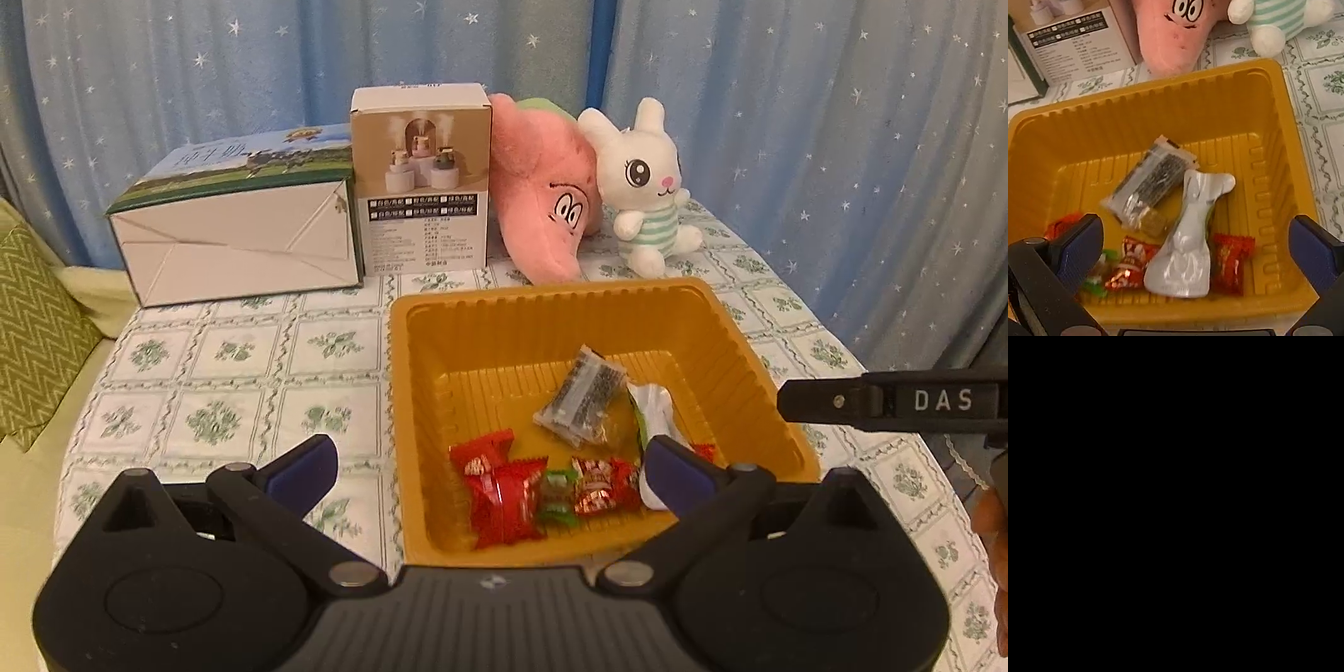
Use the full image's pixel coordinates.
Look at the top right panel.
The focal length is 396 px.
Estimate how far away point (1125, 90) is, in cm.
35.3
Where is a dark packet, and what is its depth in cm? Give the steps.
Pixel: (1152, 187)
Edge pixels: (1118, 219), (1181, 148)
Size in pixels = sqrt((1181 - 1118)**2 + (219 - 148)**2) = 95 px
True size ~ 8.5 cm
Depth = focal length * true size / size in pixels = 396 * 8.5 / 95 = 35.4 cm
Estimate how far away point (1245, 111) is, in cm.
35.3
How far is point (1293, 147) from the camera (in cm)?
27.1
